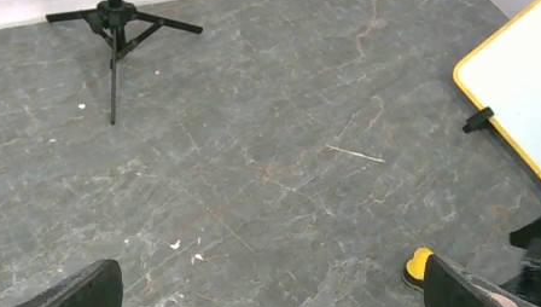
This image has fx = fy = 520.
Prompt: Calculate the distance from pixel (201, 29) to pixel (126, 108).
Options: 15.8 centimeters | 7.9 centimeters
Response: 15.8 centimeters

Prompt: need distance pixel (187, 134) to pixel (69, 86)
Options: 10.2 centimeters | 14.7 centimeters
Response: 14.7 centimeters

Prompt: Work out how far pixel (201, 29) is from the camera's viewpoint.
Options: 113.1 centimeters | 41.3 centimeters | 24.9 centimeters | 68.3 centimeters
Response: 68.3 centimeters

